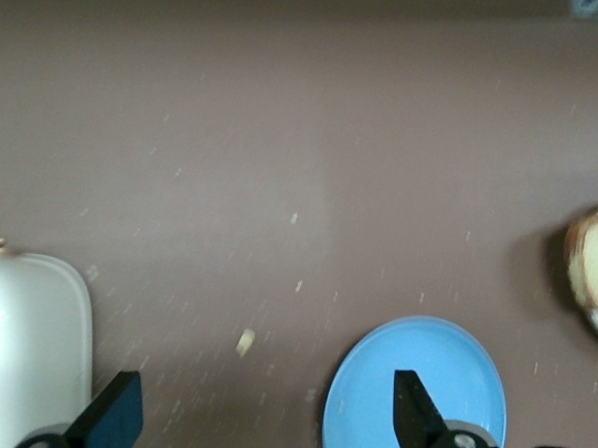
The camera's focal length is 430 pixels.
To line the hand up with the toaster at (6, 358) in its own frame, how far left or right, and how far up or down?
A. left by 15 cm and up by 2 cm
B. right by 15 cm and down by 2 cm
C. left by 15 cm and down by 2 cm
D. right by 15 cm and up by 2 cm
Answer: C.
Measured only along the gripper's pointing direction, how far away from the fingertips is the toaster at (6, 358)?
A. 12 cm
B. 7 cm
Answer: B.
